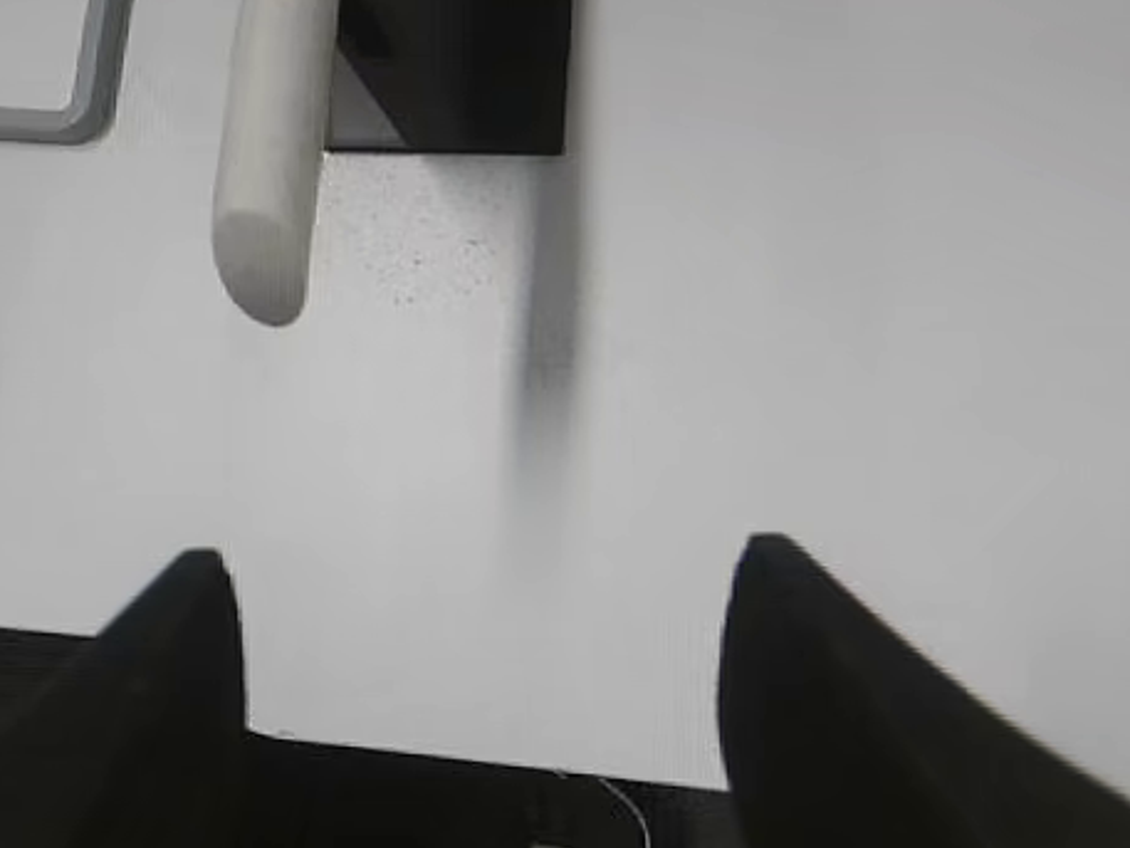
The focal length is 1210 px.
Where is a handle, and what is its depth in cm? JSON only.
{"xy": [275, 132], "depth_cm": 23.9}
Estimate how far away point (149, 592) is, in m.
0.105
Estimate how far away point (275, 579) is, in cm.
38.1
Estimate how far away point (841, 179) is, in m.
0.367
